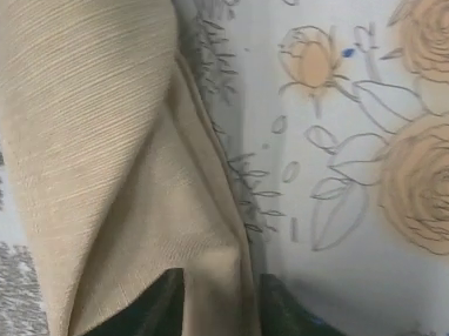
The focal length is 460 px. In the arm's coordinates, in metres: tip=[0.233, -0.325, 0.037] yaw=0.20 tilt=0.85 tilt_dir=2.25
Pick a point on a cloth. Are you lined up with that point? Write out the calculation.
Cloth: pixel (114, 160)
Going straight down, the gripper lands at: (220, 281)
Offset right in the picture ~ -0.025 m
Offset up in the picture ~ 0.039 m
Picture right, in the arm's axes = (cos(yaw), sin(yaw)) = (cos(0.20), sin(0.20)) = (0.980, 0.199)
Picture up, in the arm's axes = (-sin(yaw), cos(yaw)) = (-0.199, 0.980)
Move = offset right * picture right + offset up * picture up = -0.025 * (0.980, 0.199) + 0.039 * (-0.199, 0.980) = (-0.032, 0.033) m
Goal = tip + move = (0.233, -0.325) + (-0.032, 0.033) = (0.201, -0.292) m
Distance to move = sqrt((-0.032)**2 + 0.033**2) = 0.046 m
Lined up (within 0.02 m)? 0.046 >= 0.02, so no
